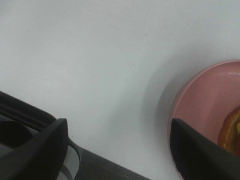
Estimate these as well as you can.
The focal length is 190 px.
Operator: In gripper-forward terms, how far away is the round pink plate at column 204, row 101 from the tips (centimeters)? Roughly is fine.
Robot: 14 centimeters
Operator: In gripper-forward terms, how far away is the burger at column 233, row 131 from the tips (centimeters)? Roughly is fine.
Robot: 11 centimeters
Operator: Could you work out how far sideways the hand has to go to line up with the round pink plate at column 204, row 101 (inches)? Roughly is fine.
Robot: Right: 5 inches
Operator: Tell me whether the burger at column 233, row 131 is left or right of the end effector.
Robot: Right
